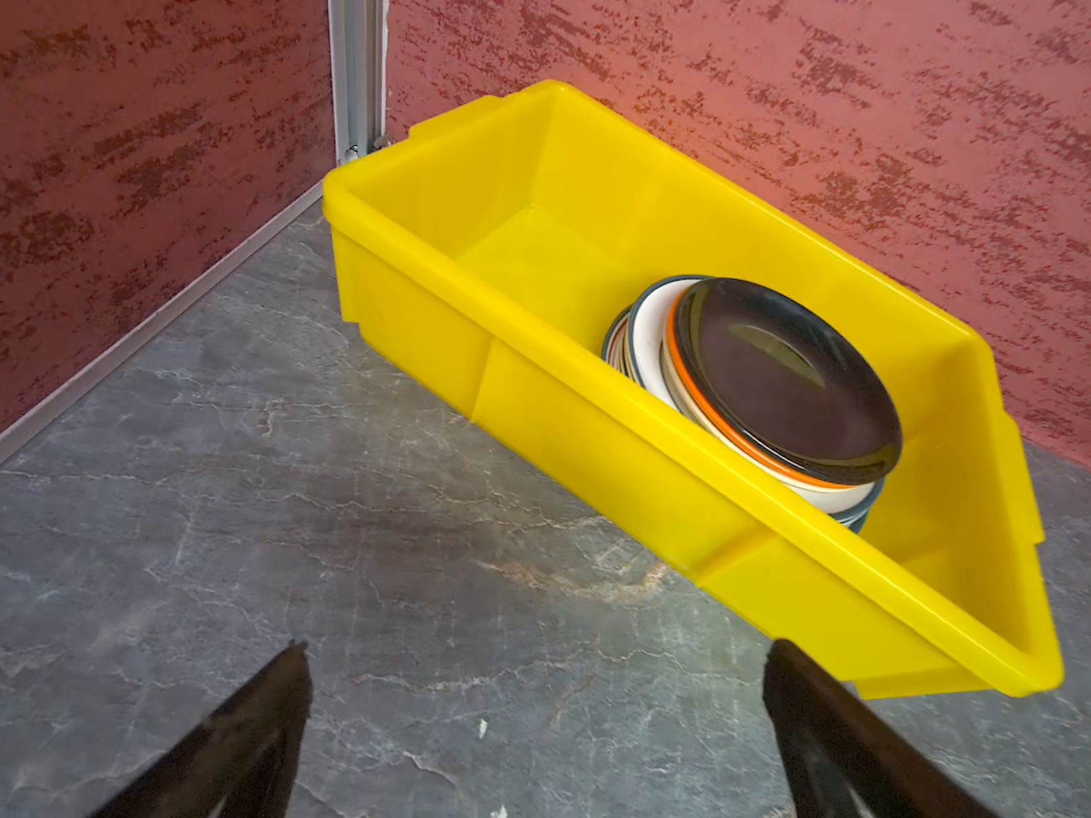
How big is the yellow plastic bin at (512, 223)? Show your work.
Physical size ≈ 35.8 cm
Edge pixels: (361, 160), (1044, 593)
Size in the image = sqrt((1044 - 361)^2 + (593 - 160)^2) = 809 px
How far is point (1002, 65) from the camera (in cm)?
30.0
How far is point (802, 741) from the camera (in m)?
0.08
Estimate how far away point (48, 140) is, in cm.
21.9
